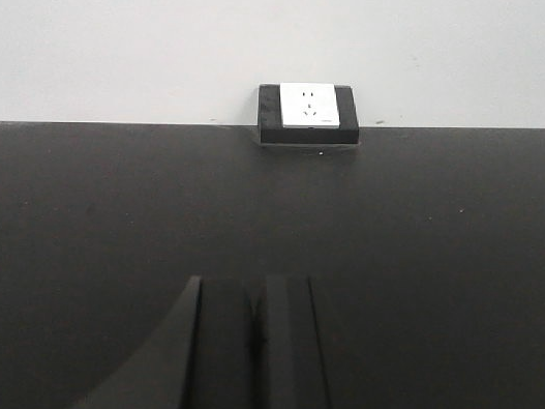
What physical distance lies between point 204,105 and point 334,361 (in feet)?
2.44

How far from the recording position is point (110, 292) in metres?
0.41

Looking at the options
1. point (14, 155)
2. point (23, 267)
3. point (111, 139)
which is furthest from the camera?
point (111, 139)

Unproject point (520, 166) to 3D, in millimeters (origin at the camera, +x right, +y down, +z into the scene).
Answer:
(335, -52, 706)

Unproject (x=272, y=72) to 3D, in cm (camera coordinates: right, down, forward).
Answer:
(0.0, -20.5, 78.7)

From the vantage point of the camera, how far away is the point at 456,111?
842mm

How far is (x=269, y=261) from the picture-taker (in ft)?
1.51

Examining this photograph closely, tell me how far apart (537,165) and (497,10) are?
0.800 ft

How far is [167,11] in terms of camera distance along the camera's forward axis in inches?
28.78

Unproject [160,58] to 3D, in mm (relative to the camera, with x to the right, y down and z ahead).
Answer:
(-170, -221, 761)

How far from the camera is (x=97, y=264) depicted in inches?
17.42

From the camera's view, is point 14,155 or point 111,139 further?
point 111,139

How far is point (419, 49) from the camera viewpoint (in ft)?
2.59

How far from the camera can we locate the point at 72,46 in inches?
29.19

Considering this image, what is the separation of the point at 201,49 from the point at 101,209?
0.34 metres

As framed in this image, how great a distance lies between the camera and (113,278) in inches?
16.77

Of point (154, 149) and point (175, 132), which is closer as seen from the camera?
point (154, 149)

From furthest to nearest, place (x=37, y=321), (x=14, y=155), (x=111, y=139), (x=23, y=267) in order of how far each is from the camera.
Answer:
1. (x=111, y=139)
2. (x=14, y=155)
3. (x=23, y=267)
4. (x=37, y=321)

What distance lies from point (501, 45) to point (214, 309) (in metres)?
0.82

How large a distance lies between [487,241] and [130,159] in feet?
1.42

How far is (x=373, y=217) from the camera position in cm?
54.8

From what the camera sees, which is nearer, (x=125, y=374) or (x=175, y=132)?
(x=125, y=374)

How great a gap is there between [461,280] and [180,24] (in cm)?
53.2
